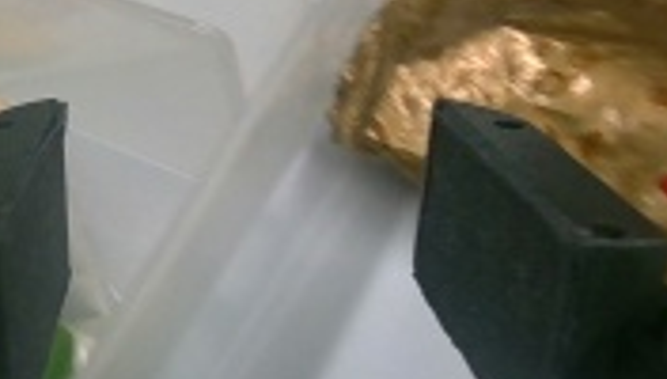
depth reading for the spot at pixel (x=47, y=70): 192 millimetres
lens-to-spot at pixel (x=540, y=267) distance: 85 millimetres
depth of the spot at pixel (x=85, y=164): 209 millimetres
the spot at pixel (x=123, y=217) distance from lens: 201 millimetres
